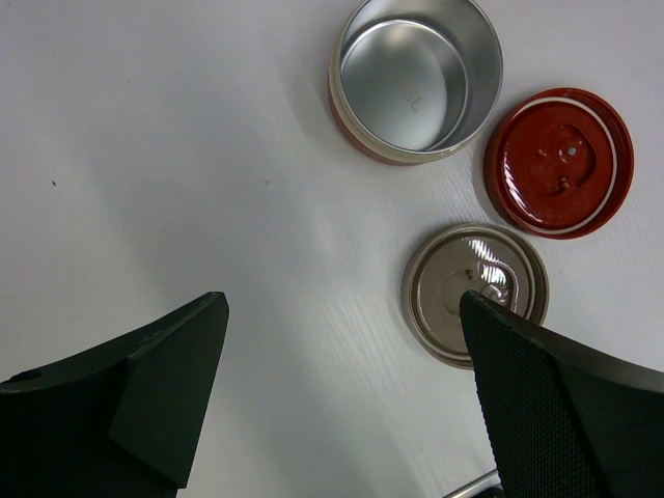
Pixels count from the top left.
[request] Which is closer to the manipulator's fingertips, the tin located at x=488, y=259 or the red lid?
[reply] tin
